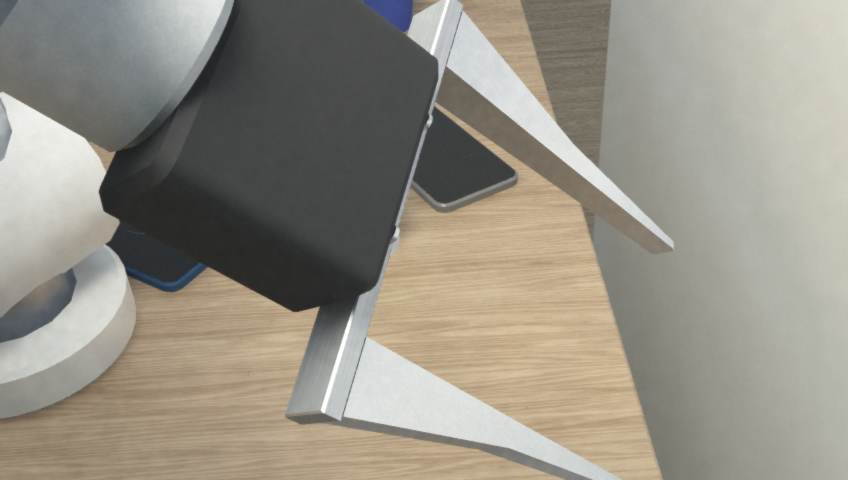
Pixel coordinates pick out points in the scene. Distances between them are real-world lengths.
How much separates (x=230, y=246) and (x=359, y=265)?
3.0cm

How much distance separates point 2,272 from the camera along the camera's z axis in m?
0.529

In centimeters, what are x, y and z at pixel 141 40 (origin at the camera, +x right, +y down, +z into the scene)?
(-5.7, -4.0, 19.9)

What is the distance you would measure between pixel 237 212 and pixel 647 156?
86.4cm

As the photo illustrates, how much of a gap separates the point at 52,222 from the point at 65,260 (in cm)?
3.0

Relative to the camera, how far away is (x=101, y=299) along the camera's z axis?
0.600 m

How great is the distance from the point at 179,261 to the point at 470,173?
0.724ft

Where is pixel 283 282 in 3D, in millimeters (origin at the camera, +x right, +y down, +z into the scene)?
(-34, 10, 236)

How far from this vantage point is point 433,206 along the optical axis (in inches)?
27.99

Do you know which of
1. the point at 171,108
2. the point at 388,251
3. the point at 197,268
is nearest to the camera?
the point at 171,108

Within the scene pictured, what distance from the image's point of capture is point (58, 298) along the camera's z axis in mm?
588

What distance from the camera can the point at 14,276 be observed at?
539mm

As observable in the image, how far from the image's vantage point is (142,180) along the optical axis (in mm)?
209

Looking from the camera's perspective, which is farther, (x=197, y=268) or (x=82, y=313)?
(x=197, y=268)

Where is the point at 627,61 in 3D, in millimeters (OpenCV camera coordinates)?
(225, -198, 1089)

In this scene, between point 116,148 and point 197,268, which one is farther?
point 197,268

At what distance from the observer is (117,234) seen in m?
0.695

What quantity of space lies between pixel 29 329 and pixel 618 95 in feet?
2.503

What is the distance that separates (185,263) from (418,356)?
0.181 m

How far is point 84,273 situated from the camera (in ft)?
2.035

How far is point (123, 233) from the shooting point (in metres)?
0.696

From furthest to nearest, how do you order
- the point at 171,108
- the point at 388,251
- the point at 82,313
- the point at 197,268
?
1. the point at 197,268
2. the point at 82,313
3. the point at 388,251
4. the point at 171,108
